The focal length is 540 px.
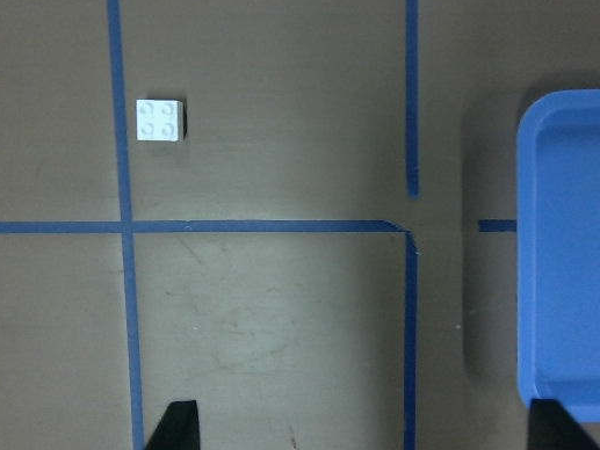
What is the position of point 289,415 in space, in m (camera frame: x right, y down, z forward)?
(-0.009, 0.171, 0.487)

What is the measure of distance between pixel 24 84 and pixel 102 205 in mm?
119

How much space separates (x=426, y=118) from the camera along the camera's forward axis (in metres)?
0.44

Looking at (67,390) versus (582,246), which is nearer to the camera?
(582,246)

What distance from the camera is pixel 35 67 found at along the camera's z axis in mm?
455

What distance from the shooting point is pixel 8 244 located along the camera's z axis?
18.86 inches

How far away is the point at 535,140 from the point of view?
0.41 metres

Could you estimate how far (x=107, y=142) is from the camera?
0.46 metres

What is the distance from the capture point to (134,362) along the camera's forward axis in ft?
1.60

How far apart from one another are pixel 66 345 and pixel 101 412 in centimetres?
6.9

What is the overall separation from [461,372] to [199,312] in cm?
23.6

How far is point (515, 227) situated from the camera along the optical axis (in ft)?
1.47

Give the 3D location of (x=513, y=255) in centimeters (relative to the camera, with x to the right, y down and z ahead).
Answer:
(18.2, 2.6, 45.3)

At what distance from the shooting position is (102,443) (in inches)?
19.77

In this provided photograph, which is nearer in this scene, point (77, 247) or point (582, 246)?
point (582, 246)

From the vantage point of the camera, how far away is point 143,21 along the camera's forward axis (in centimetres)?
44.4

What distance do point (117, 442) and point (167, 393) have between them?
0.07 m

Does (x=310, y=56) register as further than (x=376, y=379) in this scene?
No

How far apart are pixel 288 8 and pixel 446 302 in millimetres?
280

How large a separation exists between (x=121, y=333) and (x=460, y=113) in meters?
0.35

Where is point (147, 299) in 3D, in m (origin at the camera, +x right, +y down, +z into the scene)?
(-0.133, 0.065, 0.479)
